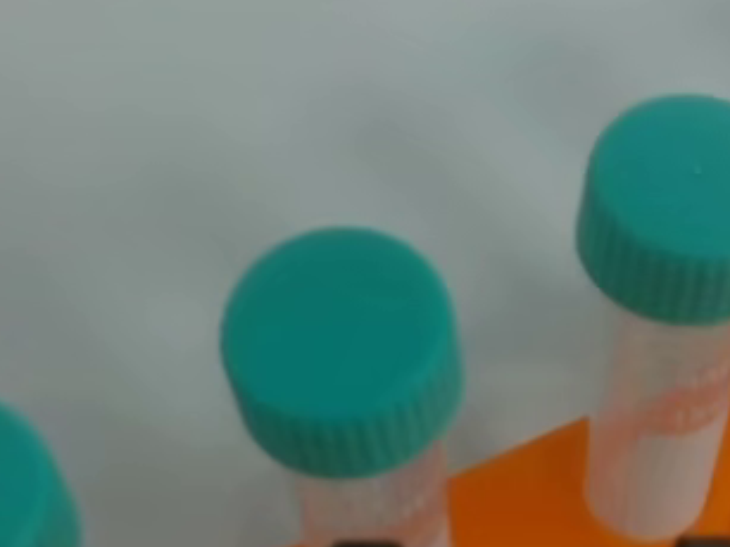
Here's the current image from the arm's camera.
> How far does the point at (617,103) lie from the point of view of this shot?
30.8 centimetres.
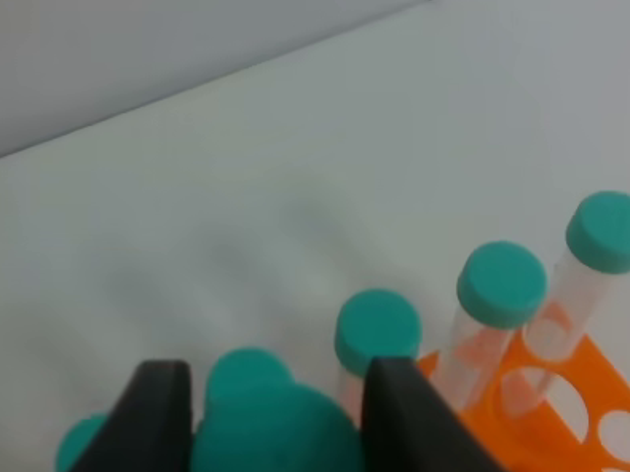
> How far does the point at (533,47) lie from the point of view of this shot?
51.0 centimetres.
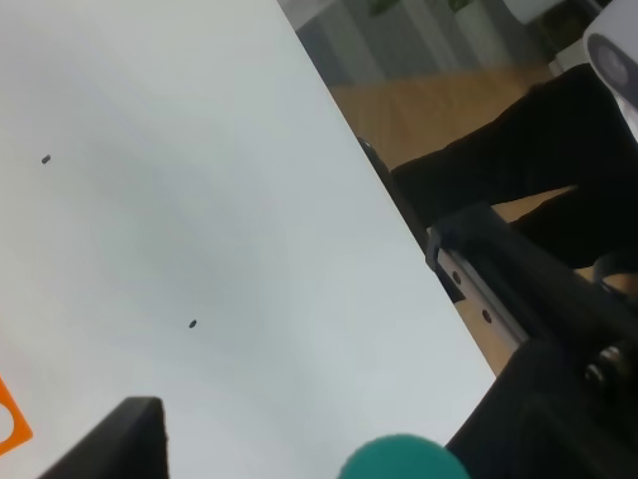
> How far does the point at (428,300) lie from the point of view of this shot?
77.3 centimetres.
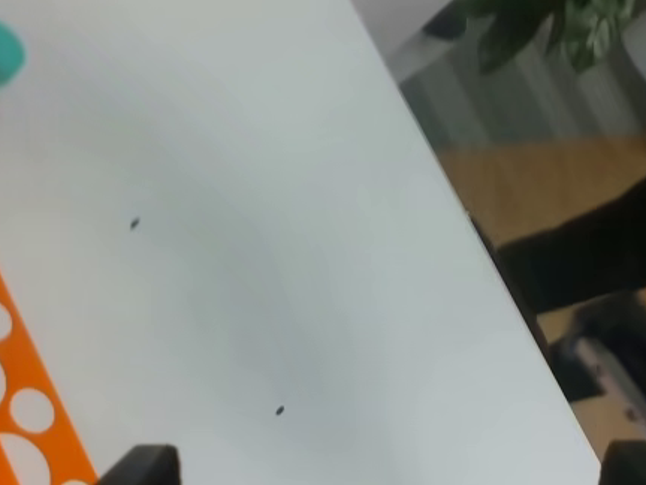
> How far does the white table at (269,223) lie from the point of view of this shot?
64.8 centimetres.
